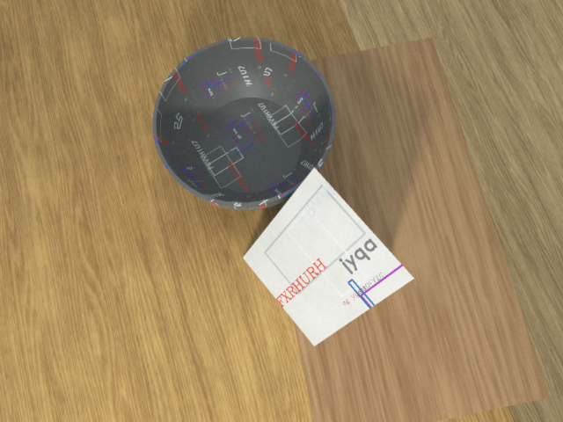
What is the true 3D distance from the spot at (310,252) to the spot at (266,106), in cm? approx. 20.3cm
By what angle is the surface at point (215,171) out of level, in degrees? approx. 0°
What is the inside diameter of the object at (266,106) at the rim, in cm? approx. 18.1cm
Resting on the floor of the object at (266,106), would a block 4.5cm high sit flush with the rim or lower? yes
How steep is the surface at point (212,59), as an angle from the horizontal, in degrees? approx. 83°
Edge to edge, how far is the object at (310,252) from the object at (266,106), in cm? approx. 0.5cm
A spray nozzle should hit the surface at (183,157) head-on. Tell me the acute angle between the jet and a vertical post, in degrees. approx. 56°
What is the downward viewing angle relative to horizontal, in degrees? approx. 76°
